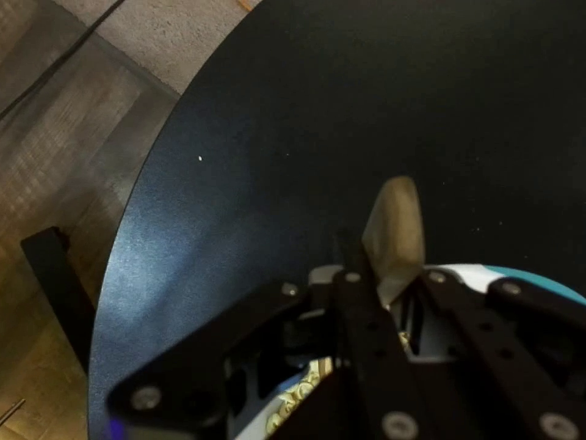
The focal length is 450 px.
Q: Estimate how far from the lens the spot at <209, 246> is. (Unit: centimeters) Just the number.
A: 42.3
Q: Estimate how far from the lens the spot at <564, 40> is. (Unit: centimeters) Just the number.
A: 44.9
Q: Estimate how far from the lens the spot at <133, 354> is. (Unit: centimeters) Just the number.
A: 41.9
